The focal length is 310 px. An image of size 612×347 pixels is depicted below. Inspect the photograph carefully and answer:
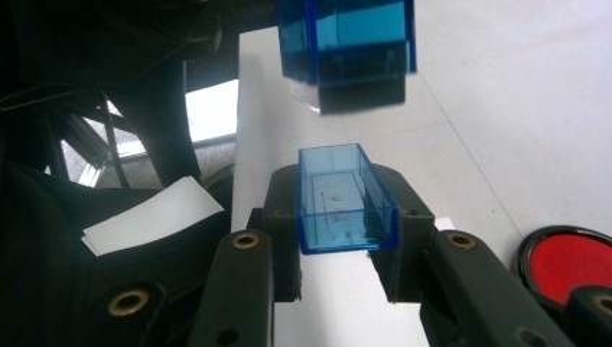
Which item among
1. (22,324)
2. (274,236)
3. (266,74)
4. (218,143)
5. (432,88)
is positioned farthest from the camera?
(218,143)

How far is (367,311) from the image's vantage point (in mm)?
191

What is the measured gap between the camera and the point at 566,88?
280 millimetres

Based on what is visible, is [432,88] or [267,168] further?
[432,88]

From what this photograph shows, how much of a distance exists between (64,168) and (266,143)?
1190mm

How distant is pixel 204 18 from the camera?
1.022 feet

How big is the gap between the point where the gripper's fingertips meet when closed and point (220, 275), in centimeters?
6.0

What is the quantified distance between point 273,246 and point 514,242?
0.193 m

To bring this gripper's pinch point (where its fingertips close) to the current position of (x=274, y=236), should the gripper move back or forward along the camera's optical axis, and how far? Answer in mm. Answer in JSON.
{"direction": "back", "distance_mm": 35}

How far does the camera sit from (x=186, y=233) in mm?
269

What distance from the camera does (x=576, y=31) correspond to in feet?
1.082

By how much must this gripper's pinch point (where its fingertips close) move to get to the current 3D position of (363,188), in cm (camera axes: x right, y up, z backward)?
(0.9, 0.2, 1.6)

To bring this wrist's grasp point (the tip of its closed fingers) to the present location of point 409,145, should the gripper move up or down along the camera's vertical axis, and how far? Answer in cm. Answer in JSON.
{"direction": "up", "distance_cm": 3.0}

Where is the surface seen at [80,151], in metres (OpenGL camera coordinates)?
(-0.907, 0.087, -1.253)

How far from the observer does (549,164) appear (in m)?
0.235

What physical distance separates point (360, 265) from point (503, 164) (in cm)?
13.8

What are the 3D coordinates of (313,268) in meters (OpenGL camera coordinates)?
(0.006, -0.065, -0.214)

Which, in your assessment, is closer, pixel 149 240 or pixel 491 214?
pixel 491 214

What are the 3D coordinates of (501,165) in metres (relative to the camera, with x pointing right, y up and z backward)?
(0.151, 0.006, -0.241)

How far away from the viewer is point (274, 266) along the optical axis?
78 mm

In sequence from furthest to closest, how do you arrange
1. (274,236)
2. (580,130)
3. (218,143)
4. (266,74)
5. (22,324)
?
(218,143) → (266,74) → (580,130) → (22,324) → (274,236)

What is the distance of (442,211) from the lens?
0.737ft

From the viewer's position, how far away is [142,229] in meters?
0.277

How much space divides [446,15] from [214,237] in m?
0.380

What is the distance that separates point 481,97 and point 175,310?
1.028 ft

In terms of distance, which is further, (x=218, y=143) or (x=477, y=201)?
(x=218, y=143)

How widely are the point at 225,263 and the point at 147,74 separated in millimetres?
338
